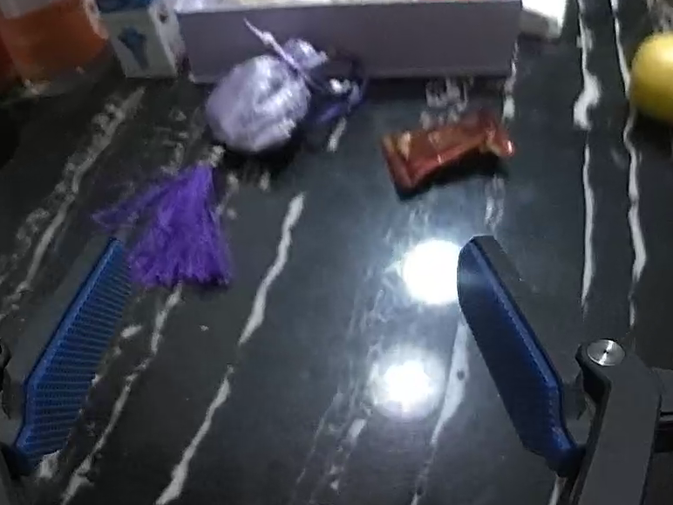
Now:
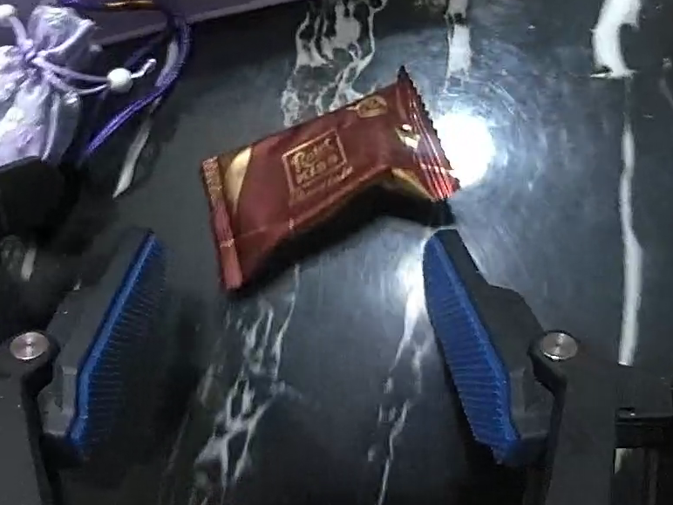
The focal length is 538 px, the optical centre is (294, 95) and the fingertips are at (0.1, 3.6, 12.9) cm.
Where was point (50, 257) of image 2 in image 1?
[278, 181]
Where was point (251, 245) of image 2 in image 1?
[417, 169]
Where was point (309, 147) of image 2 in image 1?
[443, 133]
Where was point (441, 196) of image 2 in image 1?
[504, 157]
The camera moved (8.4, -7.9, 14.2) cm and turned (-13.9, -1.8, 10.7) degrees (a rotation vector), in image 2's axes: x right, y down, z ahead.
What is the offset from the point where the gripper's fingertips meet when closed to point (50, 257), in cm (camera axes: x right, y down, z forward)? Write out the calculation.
Match in image 1: (278, 181)
Lens distortion: too large to triangulate
Estimated depth ≈ 15.7 cm
Right of the camera ≈ -8.0 cm
Down from the camera ≈ 5.3 cm
Offset = (right, down, depth) - fingertips = (-8.0, 5.3, 15.7) - (0.1, 3.6, 12.9) = (-8.1, 1.7, 2.8) cm
Between the fingers? no
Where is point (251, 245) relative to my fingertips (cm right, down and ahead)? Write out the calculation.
Match in image 1: (417, 169)
Lens distortion: small
With the camera's turn undone = (417, 169) rotated by (13.9, 1.8, -10.7) degrees = (435, 13)
Parallax in y = 13 - 245 = -232 px
Pixels from centre = 13 - 95 = -82 px
Depth = (focal length · move down - pixels from centre · move ahead) / parallax = (538 · (-7.9) - (-82) · 14.2) / (-232) = (-4250.2 - (-1164.4)) / (-232) = -3085.8 / (-232) = 13.3 cm
Right of the camera = (x - centre x) · depth / focal length = (251 - 294) · 13.3 / 538 = -1.1 cm
Down from the camera = (y - centre y) · depth / focal length = (245 - 95) · 13.3 / 538 = 3.7 cm
Offset = (right, down, depth) - fingertips = (-1.1, 3.7, 13.3) - (0.1, 3.6, 12.9) = (-1.2, 0.1, 0.4) cm
Between the fingers? yes
